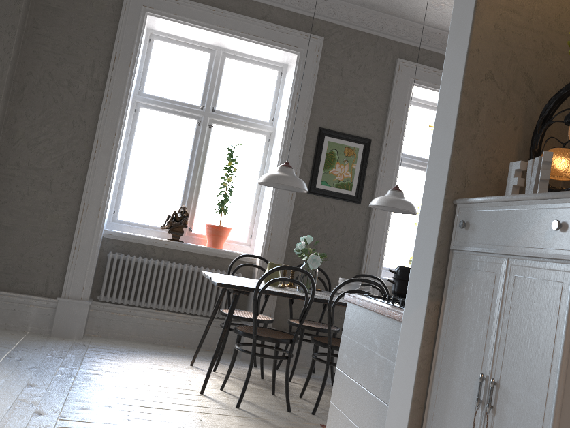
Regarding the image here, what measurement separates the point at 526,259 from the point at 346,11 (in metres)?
4.36

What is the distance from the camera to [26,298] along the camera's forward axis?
16.0 ft

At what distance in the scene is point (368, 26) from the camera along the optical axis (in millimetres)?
5610

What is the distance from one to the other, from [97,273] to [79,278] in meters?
0.28

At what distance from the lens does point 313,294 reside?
153 inches

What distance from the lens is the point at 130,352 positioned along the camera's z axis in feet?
15.8

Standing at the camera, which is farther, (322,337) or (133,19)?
(133,19)

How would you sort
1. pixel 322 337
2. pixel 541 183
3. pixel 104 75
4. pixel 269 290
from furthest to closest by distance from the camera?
pixel 104 75 > pixel 322 337 > pixel 269 290 > pixel 541 183

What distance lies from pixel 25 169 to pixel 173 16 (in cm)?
177

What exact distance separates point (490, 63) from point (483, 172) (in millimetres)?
393

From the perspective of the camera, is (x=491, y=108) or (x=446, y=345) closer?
(x=446, y=345)

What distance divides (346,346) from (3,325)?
3222 mm

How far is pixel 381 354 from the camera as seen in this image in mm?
2470

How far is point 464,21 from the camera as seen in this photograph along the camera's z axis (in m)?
2.17

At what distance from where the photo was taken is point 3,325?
486 centimetres

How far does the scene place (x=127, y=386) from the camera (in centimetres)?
381

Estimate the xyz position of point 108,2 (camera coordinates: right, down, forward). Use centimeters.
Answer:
(-148, -178, 509)

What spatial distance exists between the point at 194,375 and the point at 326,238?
5.84 ft

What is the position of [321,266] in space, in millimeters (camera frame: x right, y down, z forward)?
(336, 473, 5489)

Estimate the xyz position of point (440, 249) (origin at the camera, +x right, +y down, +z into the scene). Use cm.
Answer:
(54, 12, 207)

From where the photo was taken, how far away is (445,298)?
2037 millimetres

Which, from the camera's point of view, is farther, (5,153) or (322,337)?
(5,153)

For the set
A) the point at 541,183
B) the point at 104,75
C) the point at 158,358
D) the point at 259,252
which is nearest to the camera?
the point at 541,183
